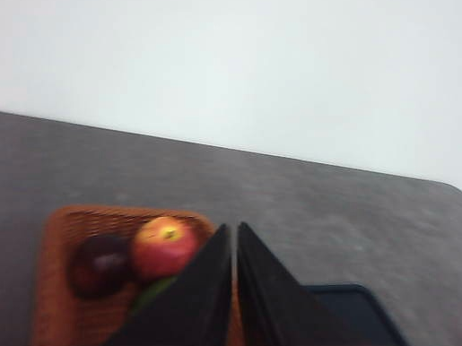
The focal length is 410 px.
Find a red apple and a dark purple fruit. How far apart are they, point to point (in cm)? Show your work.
Red apple: at (162, 246), depth ≈ 43.7 cm
Dark purple fruit: at (99, 269), depth ≈ 40.6 cm
Gap across the image ≈ 5.9 cm
Depth gap = 43.7 - 40.6 = 3.1 cm
Total distance = √(gap across the image² + depth gap²) = √(5.9² + 3.1²) = 6.7 cm
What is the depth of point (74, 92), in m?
0.70
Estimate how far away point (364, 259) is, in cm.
69.3
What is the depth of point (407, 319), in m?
0.60
